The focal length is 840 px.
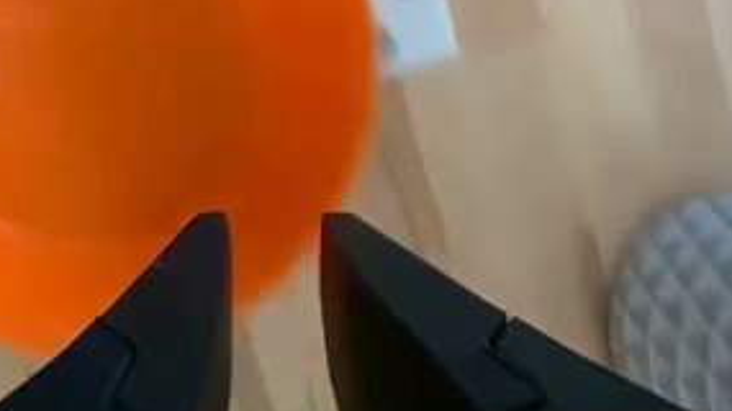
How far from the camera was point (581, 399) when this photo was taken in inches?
2.67

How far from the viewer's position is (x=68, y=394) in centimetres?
6.1

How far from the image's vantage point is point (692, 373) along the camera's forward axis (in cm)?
39.0

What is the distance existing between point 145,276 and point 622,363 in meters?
0.386

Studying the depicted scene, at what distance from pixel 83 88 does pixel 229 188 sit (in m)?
0.042

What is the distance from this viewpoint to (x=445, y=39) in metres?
0.243

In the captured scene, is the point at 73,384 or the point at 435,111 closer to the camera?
the point at 73,384

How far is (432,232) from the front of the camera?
0.402 m

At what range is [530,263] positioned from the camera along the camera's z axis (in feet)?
1.382

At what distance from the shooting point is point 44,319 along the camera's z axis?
6.82 inches

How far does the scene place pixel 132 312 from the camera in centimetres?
7.5

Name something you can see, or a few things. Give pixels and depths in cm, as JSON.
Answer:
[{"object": "orange bowl", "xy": [86, 52], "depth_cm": 18.6}]

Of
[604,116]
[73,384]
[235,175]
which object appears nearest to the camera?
[73,384]

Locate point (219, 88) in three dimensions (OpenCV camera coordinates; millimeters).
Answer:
(-35, -27, 194)

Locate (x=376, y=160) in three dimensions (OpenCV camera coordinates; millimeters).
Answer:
(3, -21, 387)

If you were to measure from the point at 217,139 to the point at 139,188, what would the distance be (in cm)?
2.2

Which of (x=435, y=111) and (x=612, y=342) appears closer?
(x=435, y=111)
